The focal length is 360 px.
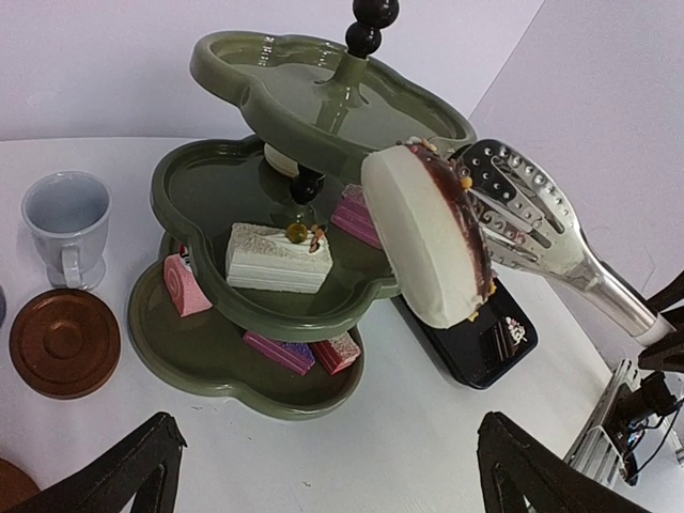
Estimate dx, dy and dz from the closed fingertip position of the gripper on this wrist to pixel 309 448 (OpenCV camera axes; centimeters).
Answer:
(-2.1, 13.0, 20.8)

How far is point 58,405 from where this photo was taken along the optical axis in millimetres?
224

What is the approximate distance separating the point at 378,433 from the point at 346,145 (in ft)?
0.982

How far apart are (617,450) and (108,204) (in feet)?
2.680

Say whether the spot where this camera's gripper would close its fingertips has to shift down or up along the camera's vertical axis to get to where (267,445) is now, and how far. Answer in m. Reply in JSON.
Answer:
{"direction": "down", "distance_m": 0.120}

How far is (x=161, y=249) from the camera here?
37.9 centimetres

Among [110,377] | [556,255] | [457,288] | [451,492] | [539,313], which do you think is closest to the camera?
[457,288]

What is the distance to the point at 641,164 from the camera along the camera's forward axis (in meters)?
0.583

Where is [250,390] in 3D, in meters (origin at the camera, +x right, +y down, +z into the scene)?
(-0.074, 0.127, 0.307)

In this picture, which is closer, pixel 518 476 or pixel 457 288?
pixel 518 476

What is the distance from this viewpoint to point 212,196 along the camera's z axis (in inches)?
11.25

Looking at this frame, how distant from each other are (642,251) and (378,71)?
29.05 inches

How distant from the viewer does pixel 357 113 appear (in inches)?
8.75

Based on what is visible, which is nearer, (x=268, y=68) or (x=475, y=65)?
(x=268, y=68)

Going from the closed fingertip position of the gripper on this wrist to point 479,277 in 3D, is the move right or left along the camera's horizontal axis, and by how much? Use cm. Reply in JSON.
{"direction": "right", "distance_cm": 4.5}

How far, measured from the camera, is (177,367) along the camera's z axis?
0.294 metres

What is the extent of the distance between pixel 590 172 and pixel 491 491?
2.824 feet

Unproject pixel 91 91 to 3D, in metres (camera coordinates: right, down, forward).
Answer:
(-0.359, -0.237, 0.425)

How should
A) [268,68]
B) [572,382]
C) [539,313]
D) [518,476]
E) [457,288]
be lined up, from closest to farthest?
[518,476], [457,288], [268,68], [572,382], [539,313]

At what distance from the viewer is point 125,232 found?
37.8 centimetres

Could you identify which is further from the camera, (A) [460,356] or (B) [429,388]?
(A) [460,356]

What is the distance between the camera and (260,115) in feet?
0.523

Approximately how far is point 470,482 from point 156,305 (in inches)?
15.28

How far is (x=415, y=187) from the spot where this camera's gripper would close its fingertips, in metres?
0.077

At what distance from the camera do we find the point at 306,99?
210 mm

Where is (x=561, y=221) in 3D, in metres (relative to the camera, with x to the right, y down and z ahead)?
(0.092, -0.011, 0.125)
